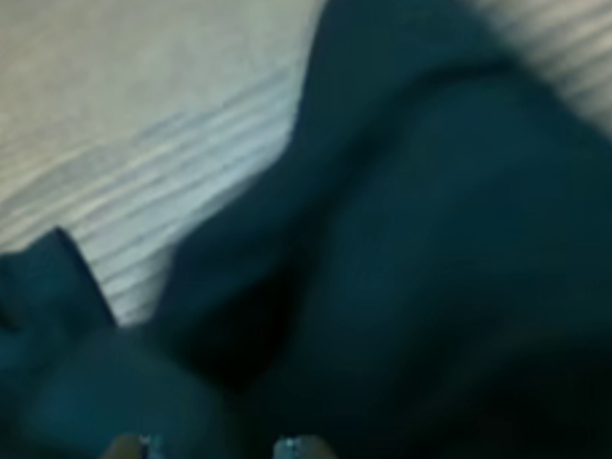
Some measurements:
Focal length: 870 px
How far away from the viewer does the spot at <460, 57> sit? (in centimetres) The distance from the camera to the spot at <460, 57> is 34.9 cm.
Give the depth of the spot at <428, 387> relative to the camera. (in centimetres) Relative to the camera, the spot at <428, 387> sits at a depth of 31.9 cm.
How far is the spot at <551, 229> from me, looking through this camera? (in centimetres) Looking through the camera, the spot at <551, 229> is about 32.5 cm away.
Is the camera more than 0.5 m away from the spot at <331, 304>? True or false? false
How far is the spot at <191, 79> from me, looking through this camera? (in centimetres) In this image, the depth of the spot at <191, 79> is roughly 38.5 cm.
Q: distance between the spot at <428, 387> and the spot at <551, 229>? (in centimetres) A straight line from the spot at <428, 387> to the spot at <551, 229> would be 7.2 cm long.
